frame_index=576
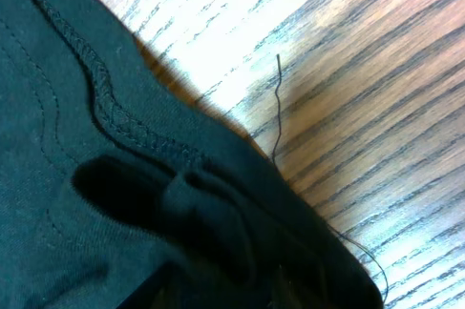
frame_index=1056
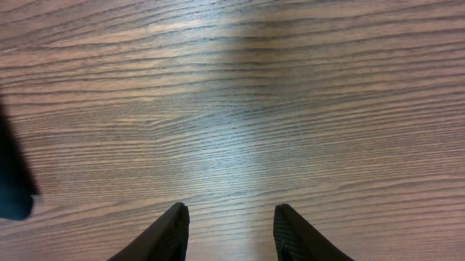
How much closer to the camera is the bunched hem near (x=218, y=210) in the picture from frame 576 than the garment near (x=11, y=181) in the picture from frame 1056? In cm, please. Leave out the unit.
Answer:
14.9
